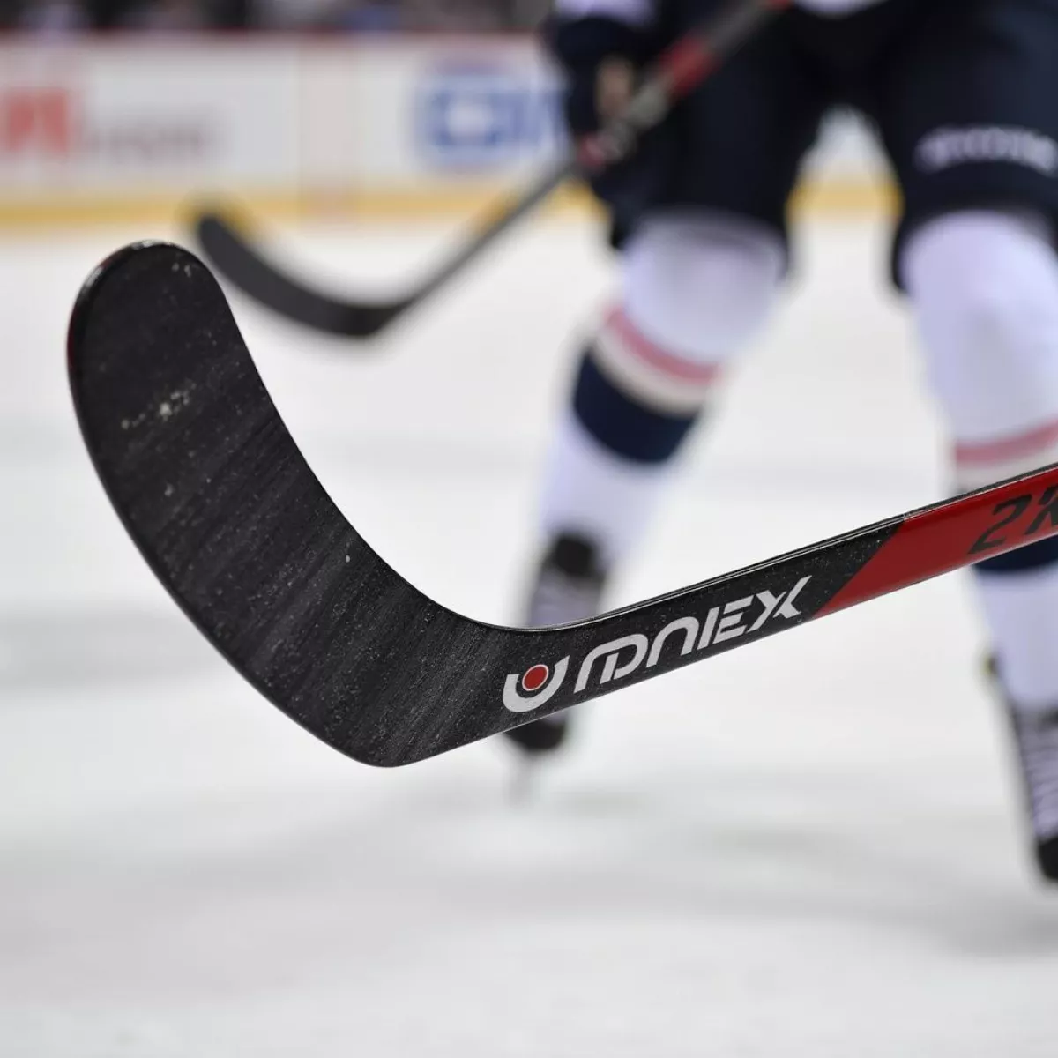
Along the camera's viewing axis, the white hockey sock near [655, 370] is 10 ft out.
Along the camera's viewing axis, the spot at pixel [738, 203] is 10 ft out.
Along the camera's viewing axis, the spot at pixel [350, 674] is 7 ft out.
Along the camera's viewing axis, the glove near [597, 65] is 10 ft out.
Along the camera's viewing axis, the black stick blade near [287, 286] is 13 ft out.
